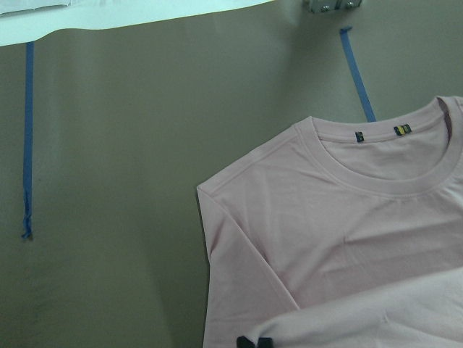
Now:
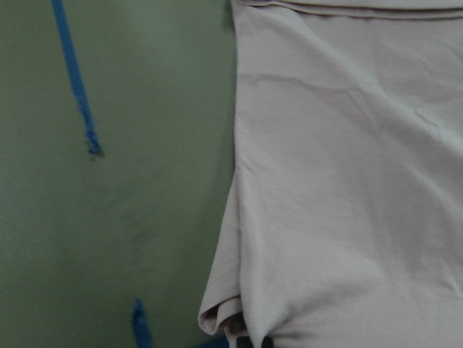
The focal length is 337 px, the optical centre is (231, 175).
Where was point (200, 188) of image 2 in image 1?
[93, 277]
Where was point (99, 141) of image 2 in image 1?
[32, 225]
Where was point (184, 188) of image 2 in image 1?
[82, 275]
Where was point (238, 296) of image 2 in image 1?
out of view
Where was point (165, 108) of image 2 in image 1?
[84, 209]
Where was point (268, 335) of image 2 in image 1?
out of view
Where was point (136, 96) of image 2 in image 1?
[66, 195]
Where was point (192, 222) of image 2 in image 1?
[81, 301]
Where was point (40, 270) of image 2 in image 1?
out of view
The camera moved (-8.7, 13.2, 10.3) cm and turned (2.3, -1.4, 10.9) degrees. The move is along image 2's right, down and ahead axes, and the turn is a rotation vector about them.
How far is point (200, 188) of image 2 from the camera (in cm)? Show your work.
In image 1: (93, 277)
Lens distortion: small
Corrected for the turn = (93, 277) rotated by (-2.3, 1.4, -10.9) degrees = (124, 315)
Disparity in y = 315 − 188 = 127 px
Pixels from centre = 315 − 175 = 140 px
Depth = (focal length × move down − pixels from centre × move ahead) ÷ disparity = (337 × 13.2 − 140 × 10.3) ÷ 127 = (4448.4 − 1442) ÷ 127 = 3006.4 ÷ 127 = 23.7 cm
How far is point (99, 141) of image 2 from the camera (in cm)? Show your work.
In image 1: (32, 225)
Lens distortion: small
Corrected for the turn = (32, 225) rotated by (-2.3, 1.4, -10.9) degrees = (55, 274)
Disparity in y = 274 − 141 = 133 px
Pixels from centre = 274 − 175 = 99 px
Depth = (focal length × move down − pixels from centre × move ahead) ÷ disparity = (337 × 13.2 − 99 × 10.3) ÷ 133 = (4448.4 − 1019.7) ÷ 133 = 3428.7 ÷ 133 = 25.8 cm
